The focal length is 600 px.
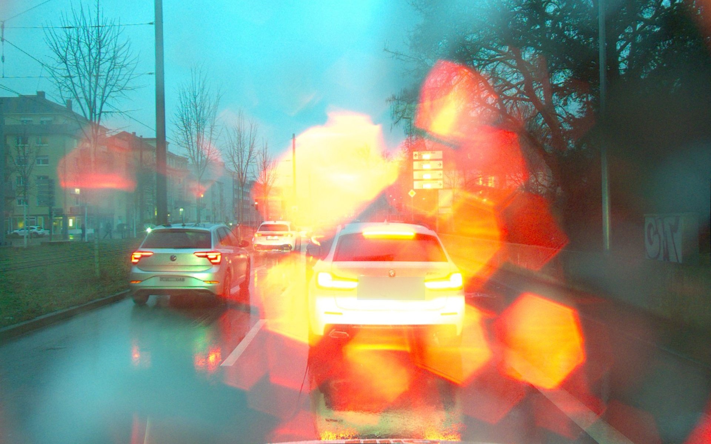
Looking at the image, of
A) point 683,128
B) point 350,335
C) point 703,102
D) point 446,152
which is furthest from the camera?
point 446,152

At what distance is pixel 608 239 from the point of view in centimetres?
1230

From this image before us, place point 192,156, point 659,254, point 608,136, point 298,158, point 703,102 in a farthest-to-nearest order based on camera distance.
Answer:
point 298,158
point 192,156
point 608,136
point 659,254
point 703,102

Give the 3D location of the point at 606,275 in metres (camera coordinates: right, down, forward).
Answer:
(4.46, 0.99, 10.88)

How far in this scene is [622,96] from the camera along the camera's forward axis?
44.9 feet

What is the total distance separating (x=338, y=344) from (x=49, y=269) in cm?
1528

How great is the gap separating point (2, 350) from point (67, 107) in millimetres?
7594

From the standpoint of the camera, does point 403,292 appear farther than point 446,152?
No

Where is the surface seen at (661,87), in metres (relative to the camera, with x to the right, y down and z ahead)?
(5.46, -2.27, 10.88)

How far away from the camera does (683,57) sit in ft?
27.6

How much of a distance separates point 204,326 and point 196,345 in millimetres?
334

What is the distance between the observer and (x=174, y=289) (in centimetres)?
1017

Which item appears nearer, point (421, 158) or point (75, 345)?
point (75, 345)

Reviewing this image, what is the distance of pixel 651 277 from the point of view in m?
9.31

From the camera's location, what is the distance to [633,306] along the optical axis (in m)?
9.96

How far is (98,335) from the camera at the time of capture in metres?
7.97

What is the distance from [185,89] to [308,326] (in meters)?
19.5

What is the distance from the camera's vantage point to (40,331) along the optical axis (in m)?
7.99

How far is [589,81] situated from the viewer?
14.5m

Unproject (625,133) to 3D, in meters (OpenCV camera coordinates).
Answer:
(6.15, -1.89, 13.93)

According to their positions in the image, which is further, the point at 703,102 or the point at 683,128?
the point at 683,128

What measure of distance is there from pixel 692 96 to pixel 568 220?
885cm

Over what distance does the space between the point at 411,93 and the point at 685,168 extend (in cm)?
2055
